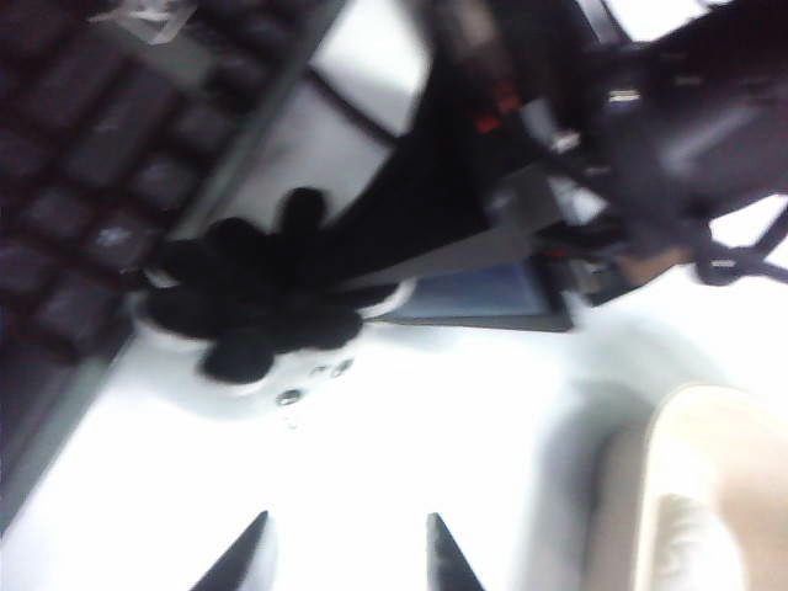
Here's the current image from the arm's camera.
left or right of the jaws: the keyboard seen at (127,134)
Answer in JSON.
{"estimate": "left"}
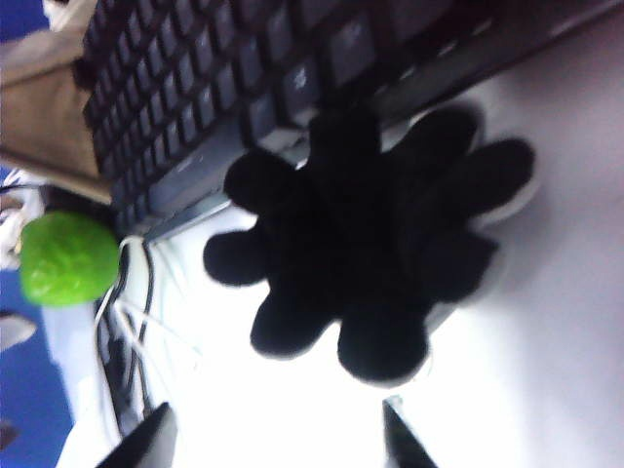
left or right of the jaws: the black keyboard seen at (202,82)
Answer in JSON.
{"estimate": "left"}
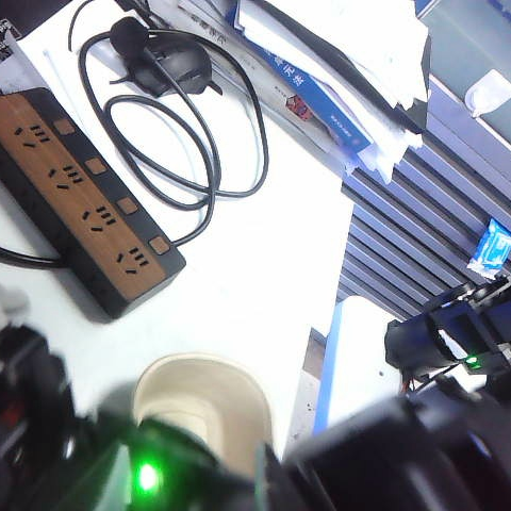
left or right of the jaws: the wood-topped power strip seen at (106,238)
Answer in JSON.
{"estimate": "left"}
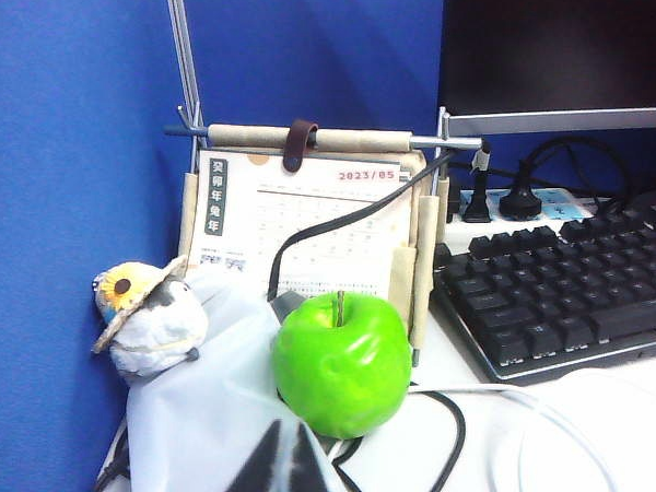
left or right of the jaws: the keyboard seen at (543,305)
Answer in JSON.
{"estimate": "right"}
